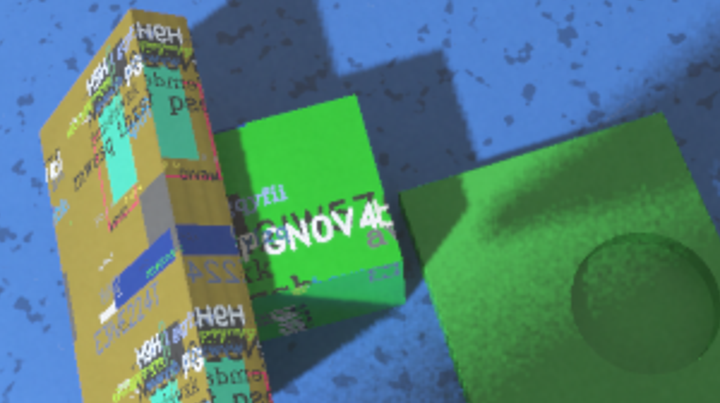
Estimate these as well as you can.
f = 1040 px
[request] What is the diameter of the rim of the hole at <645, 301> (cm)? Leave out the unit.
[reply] 4.3
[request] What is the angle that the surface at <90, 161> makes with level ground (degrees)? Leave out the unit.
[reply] 50
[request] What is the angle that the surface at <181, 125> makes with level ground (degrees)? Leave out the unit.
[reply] 40
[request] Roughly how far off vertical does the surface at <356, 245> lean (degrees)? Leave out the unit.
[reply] 90
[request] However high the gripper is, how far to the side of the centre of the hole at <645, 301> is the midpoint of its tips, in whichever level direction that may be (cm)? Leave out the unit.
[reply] 12.6
